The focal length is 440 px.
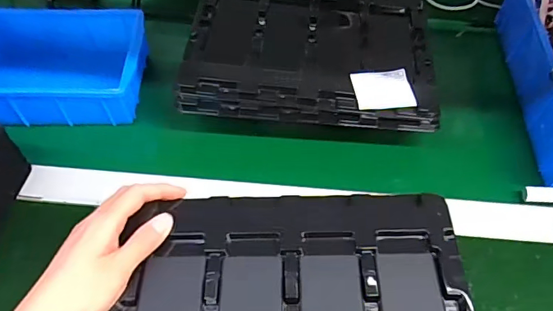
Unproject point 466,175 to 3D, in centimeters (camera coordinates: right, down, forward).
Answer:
(24.5, 2.6, 56.1)

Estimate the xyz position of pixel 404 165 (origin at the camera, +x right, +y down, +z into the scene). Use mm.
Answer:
(173, 13, 590)

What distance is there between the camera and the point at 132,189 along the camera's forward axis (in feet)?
1.226

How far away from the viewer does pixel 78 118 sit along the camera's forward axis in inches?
20.03

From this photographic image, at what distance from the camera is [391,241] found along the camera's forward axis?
36.7 centimetres

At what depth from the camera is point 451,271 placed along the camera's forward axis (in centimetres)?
35.3

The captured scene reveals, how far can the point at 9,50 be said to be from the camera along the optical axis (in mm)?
558

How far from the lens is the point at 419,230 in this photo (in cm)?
36.9

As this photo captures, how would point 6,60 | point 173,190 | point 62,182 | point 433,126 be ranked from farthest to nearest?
point 6,60, point 62,182, point 433,126, point 173,190

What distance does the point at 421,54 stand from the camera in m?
0.494

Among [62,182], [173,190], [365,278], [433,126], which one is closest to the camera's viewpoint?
[365,278]

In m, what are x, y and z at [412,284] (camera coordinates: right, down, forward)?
(0.108, 0.102, 0.348)

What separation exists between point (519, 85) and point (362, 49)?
7.97 inches

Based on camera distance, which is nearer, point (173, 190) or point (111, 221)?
point (111, 221)

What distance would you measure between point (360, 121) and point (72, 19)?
371mm

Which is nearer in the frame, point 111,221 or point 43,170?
point 111,221

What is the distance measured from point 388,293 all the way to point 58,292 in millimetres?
241

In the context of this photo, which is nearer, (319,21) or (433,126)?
(433,126)

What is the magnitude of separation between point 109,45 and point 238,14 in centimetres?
16.8

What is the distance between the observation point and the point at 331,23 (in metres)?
0.531

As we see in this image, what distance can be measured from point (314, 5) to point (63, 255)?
0.389 metres

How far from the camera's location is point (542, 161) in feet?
1.555

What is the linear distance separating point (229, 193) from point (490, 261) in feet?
0.851
